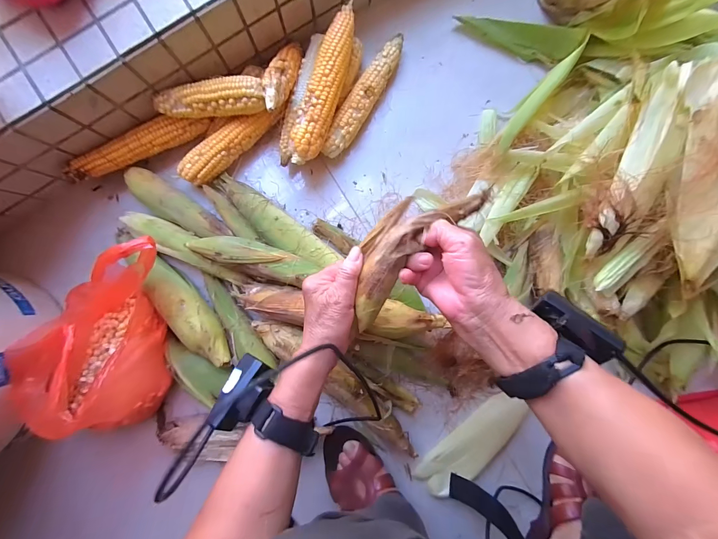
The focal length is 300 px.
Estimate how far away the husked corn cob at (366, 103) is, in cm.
46.6
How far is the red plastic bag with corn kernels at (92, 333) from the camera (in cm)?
36.5
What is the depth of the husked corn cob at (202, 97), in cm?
42.1
